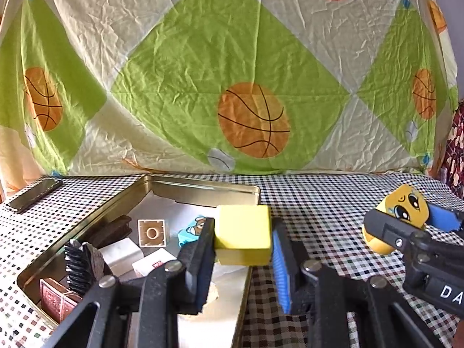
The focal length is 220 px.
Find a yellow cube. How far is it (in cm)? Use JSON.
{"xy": [241, 227], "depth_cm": 10.5}
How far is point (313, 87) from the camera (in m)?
0.44
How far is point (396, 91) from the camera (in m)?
0.47
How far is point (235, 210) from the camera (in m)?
0.11
